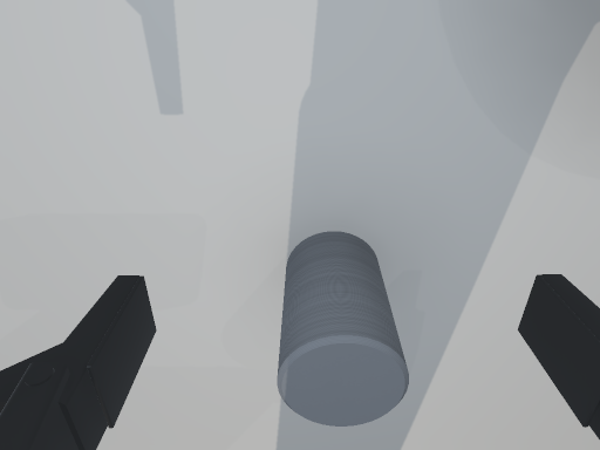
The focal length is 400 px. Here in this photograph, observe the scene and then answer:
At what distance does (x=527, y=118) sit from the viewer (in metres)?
0.124

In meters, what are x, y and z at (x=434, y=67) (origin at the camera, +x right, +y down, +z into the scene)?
(0.039, -0.046, 0.117)

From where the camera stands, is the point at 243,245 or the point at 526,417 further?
the point at 526,417

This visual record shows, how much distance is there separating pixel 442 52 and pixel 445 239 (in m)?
0.064

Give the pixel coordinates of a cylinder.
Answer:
(339,334)

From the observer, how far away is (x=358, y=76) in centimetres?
11.9

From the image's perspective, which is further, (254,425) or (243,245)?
(254,425)

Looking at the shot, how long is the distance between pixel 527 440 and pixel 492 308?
93mm

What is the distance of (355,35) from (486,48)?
1.50 inches

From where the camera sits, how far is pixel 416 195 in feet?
0.450

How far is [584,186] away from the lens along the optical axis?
0.135 meters

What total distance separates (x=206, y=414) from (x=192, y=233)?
0.103 metres

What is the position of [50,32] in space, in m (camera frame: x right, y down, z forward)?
(-0.071, -0.055, 0.114)

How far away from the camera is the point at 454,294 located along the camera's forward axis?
0.158 meters

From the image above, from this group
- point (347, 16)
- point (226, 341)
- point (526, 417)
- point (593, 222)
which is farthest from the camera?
point (526, 417)

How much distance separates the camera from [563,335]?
0.090 metres

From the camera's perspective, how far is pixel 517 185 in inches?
5.31

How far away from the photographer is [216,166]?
133 millimetres
